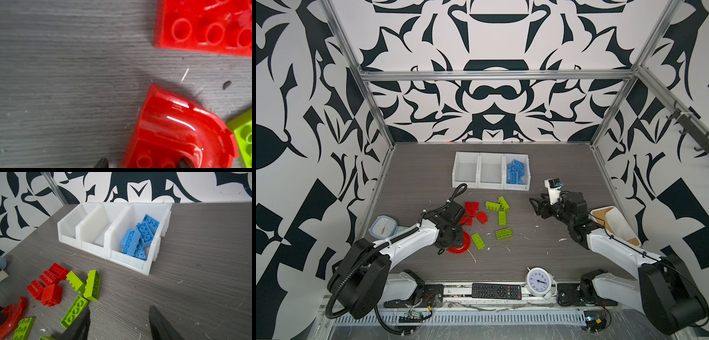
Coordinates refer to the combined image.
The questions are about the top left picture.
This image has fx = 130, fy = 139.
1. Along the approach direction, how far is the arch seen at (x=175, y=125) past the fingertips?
That'd be 0.5 cm.
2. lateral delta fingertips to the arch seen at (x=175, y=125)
About 2.3 cm right.
